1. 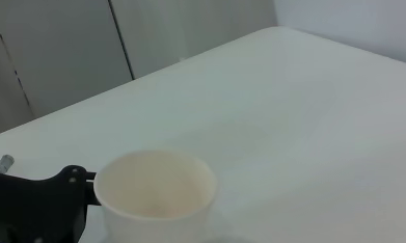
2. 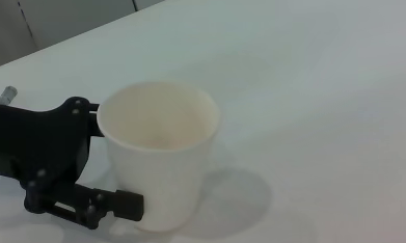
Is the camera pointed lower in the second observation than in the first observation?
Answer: yes
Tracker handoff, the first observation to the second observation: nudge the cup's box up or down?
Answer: up
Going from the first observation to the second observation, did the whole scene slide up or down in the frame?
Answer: up
